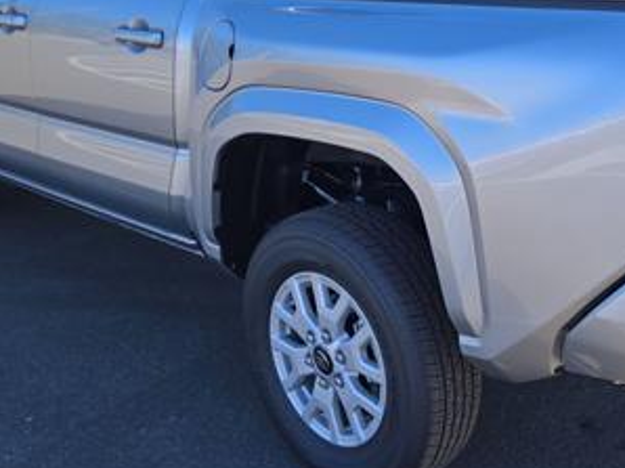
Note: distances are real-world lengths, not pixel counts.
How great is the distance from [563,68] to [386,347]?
0.92 meters

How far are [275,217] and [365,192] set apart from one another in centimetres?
43

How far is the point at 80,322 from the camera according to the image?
14.4 ft

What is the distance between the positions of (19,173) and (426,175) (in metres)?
2.47

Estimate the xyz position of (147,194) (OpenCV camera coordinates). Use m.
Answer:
(-0.57, -0.14, 3.72)

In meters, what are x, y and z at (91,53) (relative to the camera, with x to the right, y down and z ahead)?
(-0.78, -0.64, 3.76)

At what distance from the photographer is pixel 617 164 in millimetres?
2194

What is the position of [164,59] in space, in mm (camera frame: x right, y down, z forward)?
(-480, -573, 3443)

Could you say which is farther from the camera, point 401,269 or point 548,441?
point 548,441

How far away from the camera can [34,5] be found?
407 cm

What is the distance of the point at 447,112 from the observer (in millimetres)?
2530

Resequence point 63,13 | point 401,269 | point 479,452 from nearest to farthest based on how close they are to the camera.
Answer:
point 401,269 < point 479,452 < point 63,13

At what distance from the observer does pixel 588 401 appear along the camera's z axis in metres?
3.57

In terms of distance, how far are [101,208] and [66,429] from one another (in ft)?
2.96

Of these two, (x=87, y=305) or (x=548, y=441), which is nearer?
(x=548, y=441)

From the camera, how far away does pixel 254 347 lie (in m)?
3.31

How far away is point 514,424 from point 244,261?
106 centimetres

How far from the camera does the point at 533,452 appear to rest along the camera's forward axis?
3.27m

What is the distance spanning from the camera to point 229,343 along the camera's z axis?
13.6 ft

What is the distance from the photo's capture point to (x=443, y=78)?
2517mm

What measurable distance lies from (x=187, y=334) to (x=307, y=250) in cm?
142

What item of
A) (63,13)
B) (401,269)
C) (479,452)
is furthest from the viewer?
(63,13)
